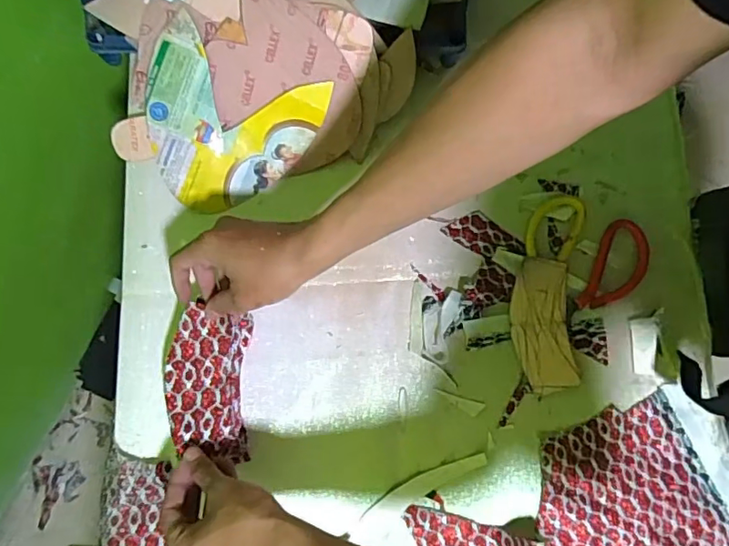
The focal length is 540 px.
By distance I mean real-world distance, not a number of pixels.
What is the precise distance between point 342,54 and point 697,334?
0.461 m

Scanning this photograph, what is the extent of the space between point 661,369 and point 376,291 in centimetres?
30.1

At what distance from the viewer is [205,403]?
0.490 m

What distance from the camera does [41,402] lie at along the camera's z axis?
3.904ft

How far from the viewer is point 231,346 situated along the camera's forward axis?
505 millimetres

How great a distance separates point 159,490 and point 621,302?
494mm

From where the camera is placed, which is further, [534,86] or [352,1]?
[352,1]

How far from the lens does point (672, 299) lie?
1.854ft

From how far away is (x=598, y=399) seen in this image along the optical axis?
0.542 metres

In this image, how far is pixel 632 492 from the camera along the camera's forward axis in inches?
20.43

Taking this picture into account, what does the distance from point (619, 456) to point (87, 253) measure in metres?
1.049

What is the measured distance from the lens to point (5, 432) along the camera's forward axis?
115.4 cm

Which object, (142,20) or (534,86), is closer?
(534,86)

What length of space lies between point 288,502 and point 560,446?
0.270 m

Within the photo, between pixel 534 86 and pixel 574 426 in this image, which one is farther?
pixel 574 426

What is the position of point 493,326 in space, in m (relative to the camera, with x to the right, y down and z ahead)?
(0.131, 0.054, 0.548)

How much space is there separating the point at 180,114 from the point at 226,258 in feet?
0.603

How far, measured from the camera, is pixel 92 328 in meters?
1.196

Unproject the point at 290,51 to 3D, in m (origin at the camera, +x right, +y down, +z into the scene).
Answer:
(-0.071, -0.214, 0.518)

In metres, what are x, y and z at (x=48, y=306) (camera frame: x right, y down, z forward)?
(-0.673, 0.071, 1.145)

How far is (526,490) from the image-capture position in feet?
1.708

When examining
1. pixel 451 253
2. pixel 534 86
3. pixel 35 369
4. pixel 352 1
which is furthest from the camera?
pixel 35 369

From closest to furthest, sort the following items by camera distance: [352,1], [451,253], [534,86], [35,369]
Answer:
1. [534,86]
2. [352,1]
3. [451,253]
4. [35,369]
